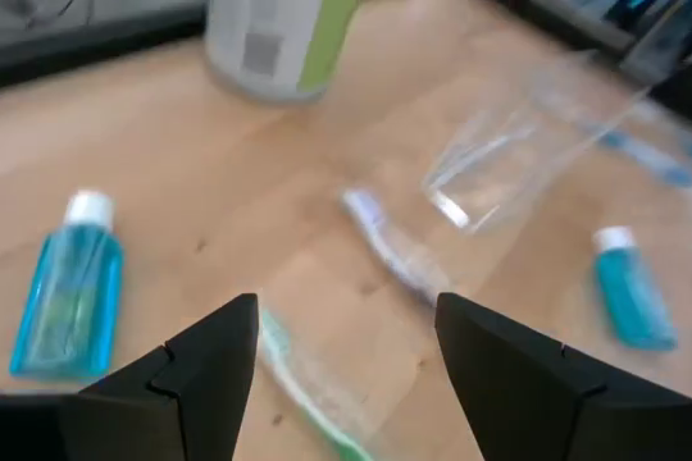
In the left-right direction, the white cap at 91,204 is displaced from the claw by 0.117 m to the left.
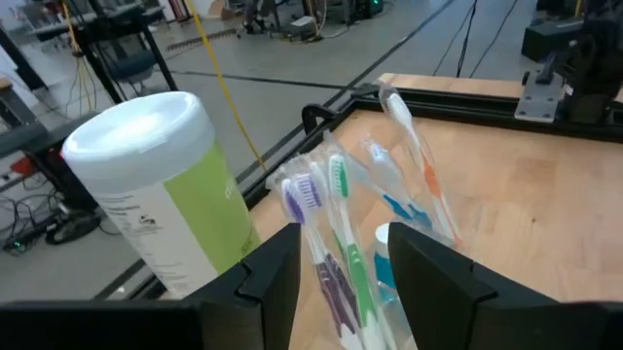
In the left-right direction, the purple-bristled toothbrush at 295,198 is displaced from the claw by 0.022 m to the left.
